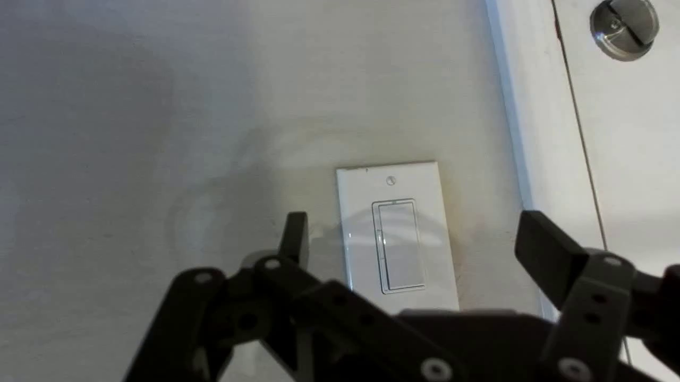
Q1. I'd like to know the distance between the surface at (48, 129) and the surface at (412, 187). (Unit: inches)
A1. approx 10.3 inches

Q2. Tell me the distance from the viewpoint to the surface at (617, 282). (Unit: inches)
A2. The depth is 4.3 inches.

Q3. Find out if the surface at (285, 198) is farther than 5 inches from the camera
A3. Yes

